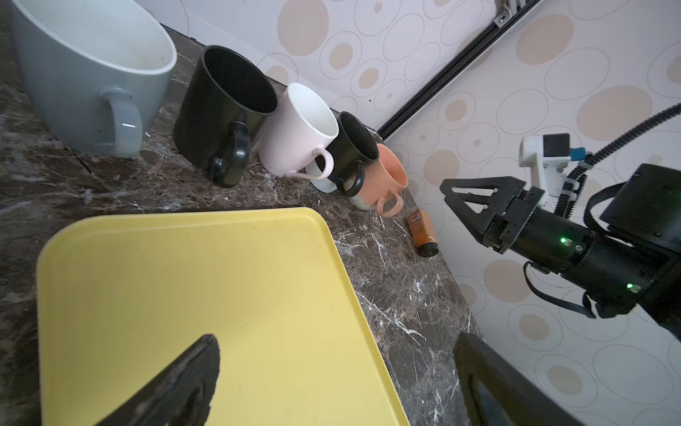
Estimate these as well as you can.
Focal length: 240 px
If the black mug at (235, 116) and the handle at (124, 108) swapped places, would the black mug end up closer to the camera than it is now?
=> Yes
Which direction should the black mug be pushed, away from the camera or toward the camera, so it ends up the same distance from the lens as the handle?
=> Toward the camera
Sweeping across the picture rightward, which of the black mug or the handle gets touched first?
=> The handle
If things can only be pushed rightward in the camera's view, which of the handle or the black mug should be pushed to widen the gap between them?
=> The black mug
